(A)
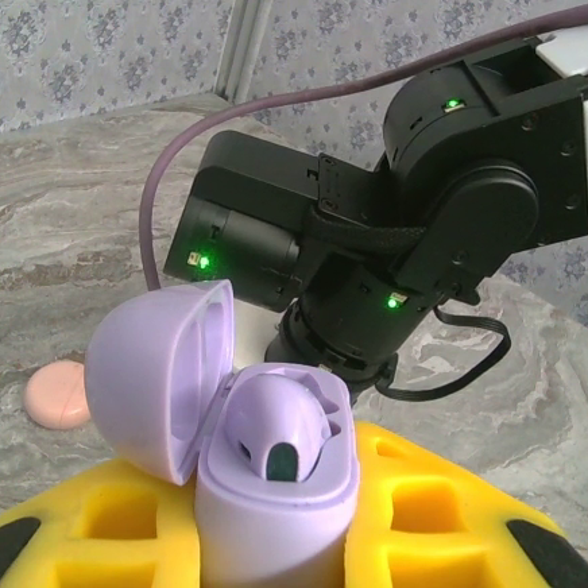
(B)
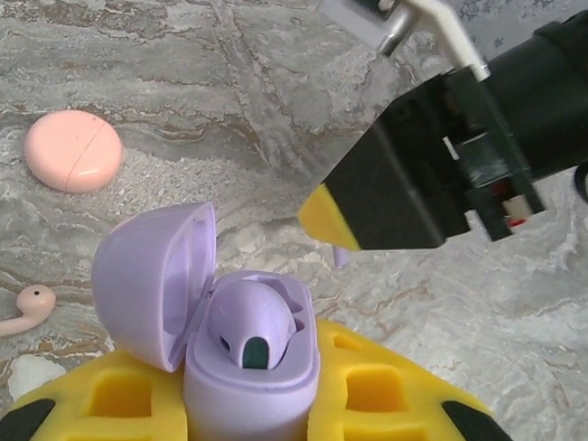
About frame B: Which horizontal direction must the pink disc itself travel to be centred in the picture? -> Right.
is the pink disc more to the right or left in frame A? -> Left.
